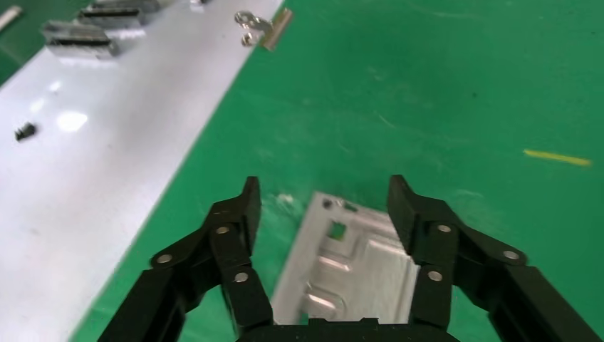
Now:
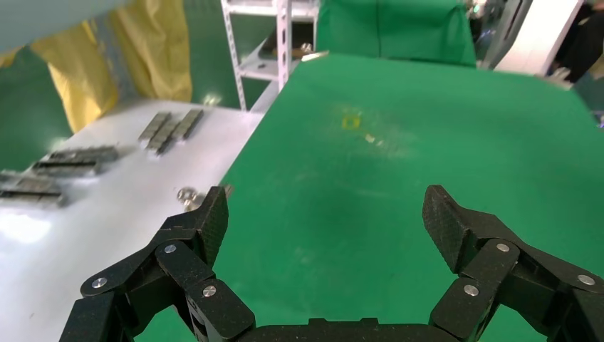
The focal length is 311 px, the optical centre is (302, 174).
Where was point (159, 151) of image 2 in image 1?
[202, 1]
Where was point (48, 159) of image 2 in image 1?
[91, 9]
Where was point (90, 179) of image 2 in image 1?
[137, 29]
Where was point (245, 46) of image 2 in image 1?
out of view
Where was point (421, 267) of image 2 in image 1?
[509, 86]
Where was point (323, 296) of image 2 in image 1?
[400, 111]
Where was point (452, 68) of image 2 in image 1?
out of view
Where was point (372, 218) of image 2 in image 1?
[453, 40]
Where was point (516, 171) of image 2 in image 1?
out of view
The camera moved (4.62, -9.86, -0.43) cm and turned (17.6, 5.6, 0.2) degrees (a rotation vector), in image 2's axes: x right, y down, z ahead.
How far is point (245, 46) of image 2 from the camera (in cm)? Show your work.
In image 1: out of view, so can't triangulate
Depth by eye ≈ 253.4 cm
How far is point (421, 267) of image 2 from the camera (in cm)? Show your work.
In image 1: (509, 86)
Lens distortion: small
Without the rotation = (509, 86) rotated by (-17.6, -5.6, -0.2) degrees = (461, 185)
Parallax in y = 185 − 267 = -82 px
Pixels from centre = 185 − 174 = 11 px
Depth = (focal length × move down − pixels from centre × move ahead) / parallax = (311 × (-9.86) − 11 × (-0.43)) / (-82) = (-3066.46 − (-4.73)) / (-82) = -3061.73 / (-82) = 37.3 cm
